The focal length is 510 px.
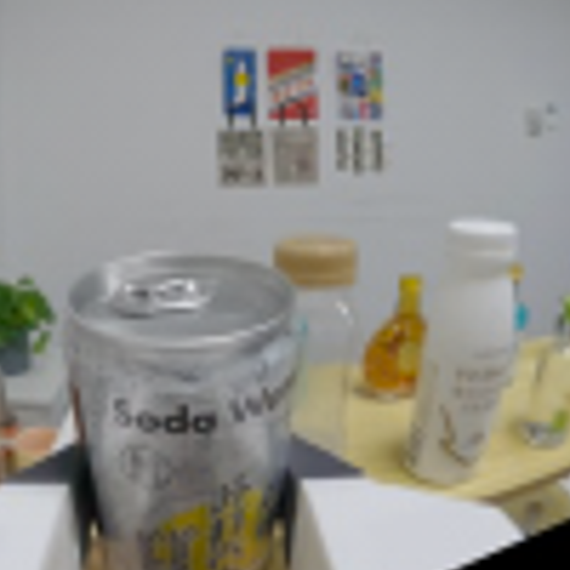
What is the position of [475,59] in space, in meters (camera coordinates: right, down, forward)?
(0.950, -0.984, 2.048)

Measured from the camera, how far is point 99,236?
6.459ft

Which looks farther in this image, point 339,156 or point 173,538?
point 339,156

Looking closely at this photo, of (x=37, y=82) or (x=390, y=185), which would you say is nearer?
(x=37, y=82)

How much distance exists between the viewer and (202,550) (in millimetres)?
104

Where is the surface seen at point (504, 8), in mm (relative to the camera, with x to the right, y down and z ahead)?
(1174, -1263, 2013)

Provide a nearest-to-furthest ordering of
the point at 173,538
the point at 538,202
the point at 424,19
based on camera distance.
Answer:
1. the point at 173,538
2. the point at 424,19
3. the point at 538,202

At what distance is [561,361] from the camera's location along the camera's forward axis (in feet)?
0.914

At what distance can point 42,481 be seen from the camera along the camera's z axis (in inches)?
3.89

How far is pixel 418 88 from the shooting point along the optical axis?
2031 mm

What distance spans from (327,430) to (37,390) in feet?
4.146

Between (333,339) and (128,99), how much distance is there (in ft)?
6.209

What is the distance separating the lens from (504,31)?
6.698ft

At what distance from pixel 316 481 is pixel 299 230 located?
2009 millimetres

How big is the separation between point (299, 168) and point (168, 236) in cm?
61.5

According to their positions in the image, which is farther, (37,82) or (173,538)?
(37,82)

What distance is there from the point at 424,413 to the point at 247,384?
20.1 cm

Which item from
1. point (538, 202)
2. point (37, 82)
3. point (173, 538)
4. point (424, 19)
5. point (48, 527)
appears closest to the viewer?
point (48, 527)

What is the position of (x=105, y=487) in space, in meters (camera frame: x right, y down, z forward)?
(-0.037, 0.047, 0.101)

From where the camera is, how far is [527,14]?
2.043 meters

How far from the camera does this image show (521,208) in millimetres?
2276

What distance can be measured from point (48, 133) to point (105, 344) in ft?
6.748

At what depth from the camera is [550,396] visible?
0.924 feet
